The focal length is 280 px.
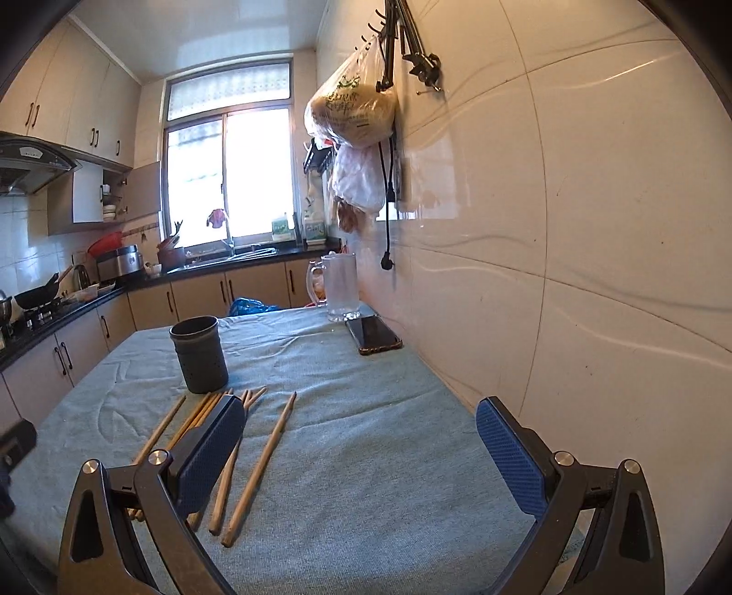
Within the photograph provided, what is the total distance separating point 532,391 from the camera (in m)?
0.356

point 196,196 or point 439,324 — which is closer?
point 439,324

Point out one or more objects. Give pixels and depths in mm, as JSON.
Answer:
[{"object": "plastic bag", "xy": [352, 112], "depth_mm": 578}]

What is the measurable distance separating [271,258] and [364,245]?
0.676 metres

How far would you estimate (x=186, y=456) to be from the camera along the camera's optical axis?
6.5 cm

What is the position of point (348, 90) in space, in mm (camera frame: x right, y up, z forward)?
(-31, 576, 546)

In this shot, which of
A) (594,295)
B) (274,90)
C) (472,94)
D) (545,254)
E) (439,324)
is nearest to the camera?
(594,295)

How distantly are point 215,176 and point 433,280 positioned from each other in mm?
2058

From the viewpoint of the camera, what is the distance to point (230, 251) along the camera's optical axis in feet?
5.900

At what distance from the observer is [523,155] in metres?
0.295

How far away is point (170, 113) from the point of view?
1.493 meters

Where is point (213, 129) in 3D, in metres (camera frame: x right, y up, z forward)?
(-1.209, 1.531, 1.695)

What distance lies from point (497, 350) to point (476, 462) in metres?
0.251

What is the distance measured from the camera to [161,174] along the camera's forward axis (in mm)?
1614

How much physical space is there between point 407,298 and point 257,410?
1.808 ft

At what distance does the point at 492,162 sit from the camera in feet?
1.173

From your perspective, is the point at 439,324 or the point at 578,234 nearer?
the point at 578,234

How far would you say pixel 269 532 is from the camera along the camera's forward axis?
0.168m
